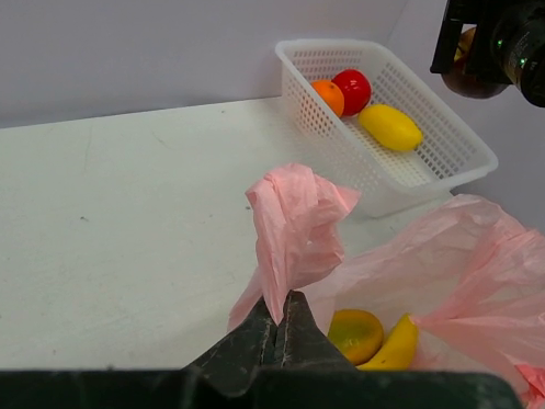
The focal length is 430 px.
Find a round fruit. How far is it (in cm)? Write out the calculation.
Location: (351, 81)
Edges: (346, 69), (360, 111)
Size in pixels = sqrt((360 - 346)^2 + (111 - 69)^2) = 44 px
Physical size: about 7.5 cm
Depth = focal length * physical size / size in pixels = 430 * 7.5 / 44 = 73.3 cm
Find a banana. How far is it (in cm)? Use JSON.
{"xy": [395, 355], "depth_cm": 42.7}
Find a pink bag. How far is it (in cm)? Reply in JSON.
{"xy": [490, 293], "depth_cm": 36.2}
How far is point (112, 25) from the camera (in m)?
0.53
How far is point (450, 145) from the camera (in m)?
0.75
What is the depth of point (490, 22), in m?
0.39
